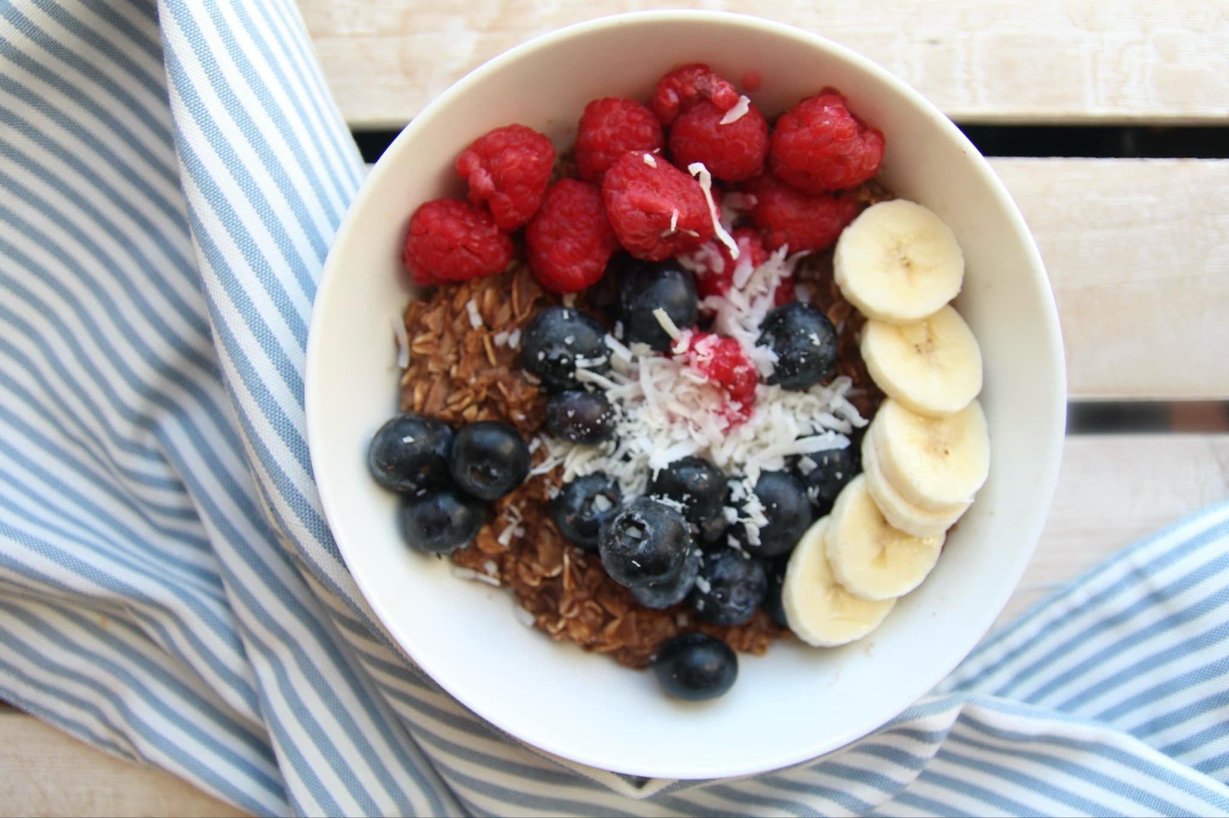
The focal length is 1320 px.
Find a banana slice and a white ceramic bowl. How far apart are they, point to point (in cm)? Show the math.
Banana slice: pixel (899, 262), depth ≈ 28.8 cm
White ceramic bowl: pixel (791, 674), depth ≈ 29.9 cm
Gap in the image plane ≈ 9.5 cm
Depth gap = 29.9 - 28.8 = 1.1 cm
Total distance = √(gap in the image plane² + depth gap²) = √(9.5² + 1.1²) = 9.6 cm
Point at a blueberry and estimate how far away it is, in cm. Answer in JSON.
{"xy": [644, 543], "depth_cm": 27.0}
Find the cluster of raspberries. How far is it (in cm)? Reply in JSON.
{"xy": [650, 185], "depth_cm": 27.3}
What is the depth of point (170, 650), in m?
0.314
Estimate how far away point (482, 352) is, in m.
0.290
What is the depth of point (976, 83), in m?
0.322
